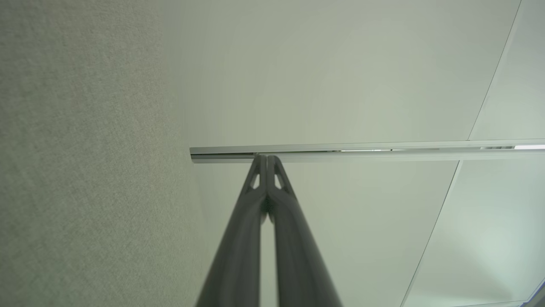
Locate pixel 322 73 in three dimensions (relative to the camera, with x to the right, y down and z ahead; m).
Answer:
(0.152, -0.219, 0.626)

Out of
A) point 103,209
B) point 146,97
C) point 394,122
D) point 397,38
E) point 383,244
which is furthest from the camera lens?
point 383,244

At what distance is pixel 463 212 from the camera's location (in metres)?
0.788

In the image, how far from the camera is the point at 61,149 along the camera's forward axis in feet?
0.495

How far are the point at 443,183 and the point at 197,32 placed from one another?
969mm

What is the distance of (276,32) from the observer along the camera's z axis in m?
0.584

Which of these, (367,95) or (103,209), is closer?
(103,209)

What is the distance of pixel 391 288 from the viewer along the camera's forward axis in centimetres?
96.5

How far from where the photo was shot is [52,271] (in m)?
0.138

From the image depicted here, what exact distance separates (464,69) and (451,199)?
1.556 ft

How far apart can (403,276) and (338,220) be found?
0.470 m

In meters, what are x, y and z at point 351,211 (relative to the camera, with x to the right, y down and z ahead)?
(0.308, 0.253, 0.807)

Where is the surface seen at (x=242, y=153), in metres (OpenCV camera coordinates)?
(-0.103, 0.023, 0.727)

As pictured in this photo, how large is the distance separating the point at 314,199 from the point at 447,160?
19.15 inches

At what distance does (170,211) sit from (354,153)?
595 millimetres

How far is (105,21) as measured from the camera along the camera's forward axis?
0.199 meters

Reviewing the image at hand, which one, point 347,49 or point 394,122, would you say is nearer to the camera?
point 347,49

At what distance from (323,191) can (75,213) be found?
0.719 meters

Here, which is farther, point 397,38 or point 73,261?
point 397,38

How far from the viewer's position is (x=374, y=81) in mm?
633

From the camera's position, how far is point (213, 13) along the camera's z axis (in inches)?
22.34

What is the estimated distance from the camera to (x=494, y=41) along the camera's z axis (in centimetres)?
57.9

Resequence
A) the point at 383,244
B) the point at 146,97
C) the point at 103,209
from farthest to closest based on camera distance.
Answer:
1. the point at 383,244
2. the point at 146,97
3. the point at 103,209
